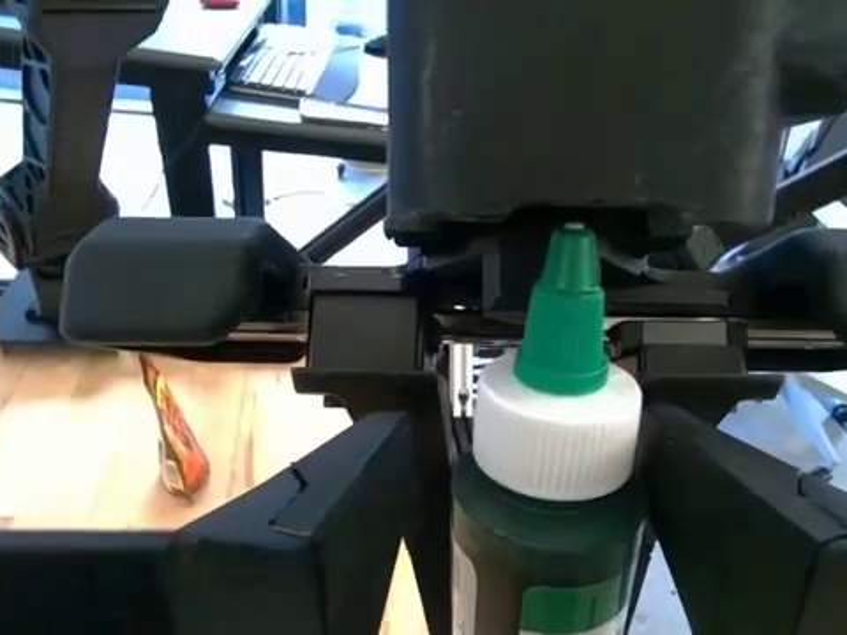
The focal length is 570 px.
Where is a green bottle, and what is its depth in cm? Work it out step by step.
Pixel: (546, 493)
Endpoints: (475, 429), (637, 429)
Span in the image = 637 - 475 = 162 px
Physical span: about 2.6 cm
Depth = focal length * physical span / span in the image = 570 * 2.6 / 162 = 9.1 cm
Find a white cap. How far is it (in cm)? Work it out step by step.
Pixel: (554, 440)
Endpoints: (474, 418), (635, 441)
Span in the image = sqrt((635 - 474)^2 + (441 - 418)^2) = 163 px
Physical span: about 2.6 cm
Depth = focal length * physical span / span in the image = 570 * 2.6 / 163 = 9.1 cm
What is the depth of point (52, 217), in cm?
44.4
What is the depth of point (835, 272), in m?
0.11
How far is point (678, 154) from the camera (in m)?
0.07
